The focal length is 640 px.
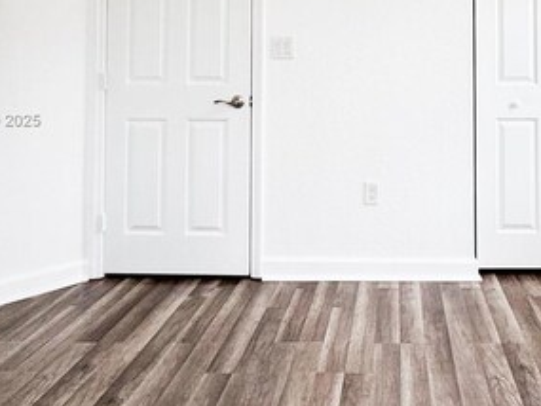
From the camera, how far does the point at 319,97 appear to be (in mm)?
3390

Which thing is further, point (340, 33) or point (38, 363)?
point (340, 33)

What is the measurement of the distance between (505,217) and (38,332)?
2.24m

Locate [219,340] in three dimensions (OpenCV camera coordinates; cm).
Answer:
(-19, 54, 278)

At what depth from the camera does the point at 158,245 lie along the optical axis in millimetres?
3671

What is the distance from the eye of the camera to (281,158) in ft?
11.4

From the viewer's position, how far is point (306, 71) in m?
3.38

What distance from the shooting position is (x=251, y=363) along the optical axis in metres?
2.54

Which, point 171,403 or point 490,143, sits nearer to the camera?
point 171,403

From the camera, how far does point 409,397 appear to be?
7.08 feet

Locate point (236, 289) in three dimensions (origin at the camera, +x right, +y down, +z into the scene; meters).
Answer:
(-0.15, 0.42, 3.43)

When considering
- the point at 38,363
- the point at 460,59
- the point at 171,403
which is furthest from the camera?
the point at 460,59

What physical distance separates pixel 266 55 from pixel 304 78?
0.76ft

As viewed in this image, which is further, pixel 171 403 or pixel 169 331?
pixel 169 331

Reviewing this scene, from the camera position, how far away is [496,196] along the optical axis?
3269 millimetres

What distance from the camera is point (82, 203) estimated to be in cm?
369

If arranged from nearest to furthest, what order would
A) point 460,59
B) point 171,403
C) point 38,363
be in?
point 171,403
point 38,363
point 460,59

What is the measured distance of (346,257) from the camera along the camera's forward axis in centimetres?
346

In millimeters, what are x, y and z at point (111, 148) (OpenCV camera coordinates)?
(-822, -305, 3659)

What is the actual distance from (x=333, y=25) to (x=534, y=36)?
107 centimetres

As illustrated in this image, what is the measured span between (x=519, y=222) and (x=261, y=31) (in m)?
1.71

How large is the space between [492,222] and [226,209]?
1421mm

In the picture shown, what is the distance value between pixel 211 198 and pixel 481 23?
67.3 inches
